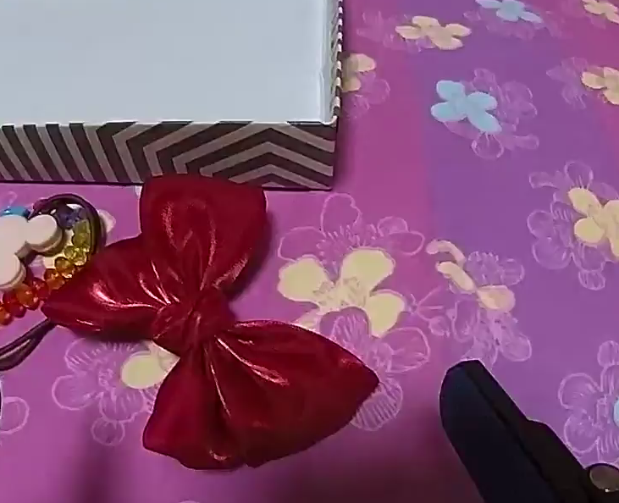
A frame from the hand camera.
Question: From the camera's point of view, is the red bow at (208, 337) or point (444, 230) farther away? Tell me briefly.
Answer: Probably point (444, 230).

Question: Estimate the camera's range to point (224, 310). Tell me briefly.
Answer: Close to 16.8 cm.

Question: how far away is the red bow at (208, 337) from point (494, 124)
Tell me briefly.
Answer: About 17.5 cm apart.

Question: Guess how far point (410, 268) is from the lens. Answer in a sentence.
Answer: That's 19.6 cm.

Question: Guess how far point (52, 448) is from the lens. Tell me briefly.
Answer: Depth: 15.1 cm.

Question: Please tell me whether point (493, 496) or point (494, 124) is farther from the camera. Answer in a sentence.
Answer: That's point (494, 124).

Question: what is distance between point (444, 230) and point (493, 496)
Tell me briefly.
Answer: About 12.9 cm, straight-line.

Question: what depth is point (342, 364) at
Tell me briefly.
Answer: Maybe 15.9 cm.

